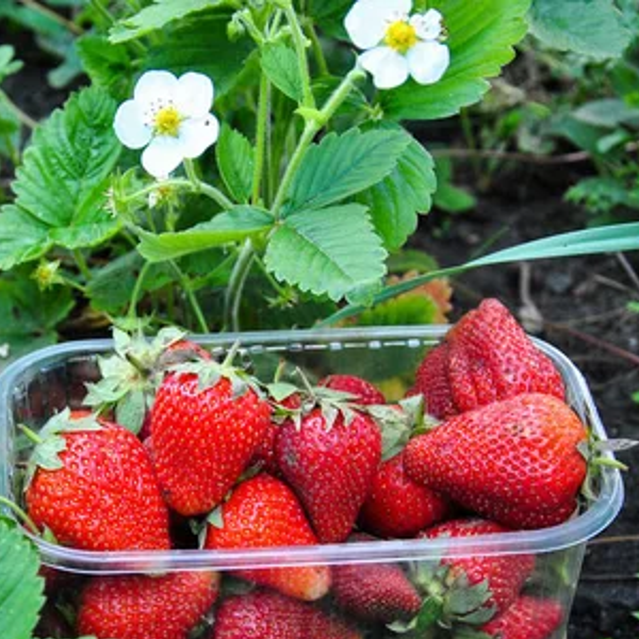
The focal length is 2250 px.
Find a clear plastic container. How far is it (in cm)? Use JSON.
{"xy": [412, 556], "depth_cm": 63.8}
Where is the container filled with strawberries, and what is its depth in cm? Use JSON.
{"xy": [320, 518], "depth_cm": 65.6}
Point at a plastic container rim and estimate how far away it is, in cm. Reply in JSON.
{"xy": [292, 556], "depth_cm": 63.5}
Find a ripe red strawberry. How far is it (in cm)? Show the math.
Pixel: (505, 461)
Edges: (405, 459), (584, 461)
Size in pixels = √((584 − 405)² + (461 − 459)²) = 179 px
Actual size ≈ 5.1 cm
Depth = focal length × actual size / size in pixels = 2250 × 5.1 / 179 = 64.1 cm
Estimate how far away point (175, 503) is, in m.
0.66
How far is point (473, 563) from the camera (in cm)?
64.2
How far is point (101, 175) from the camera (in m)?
0.71
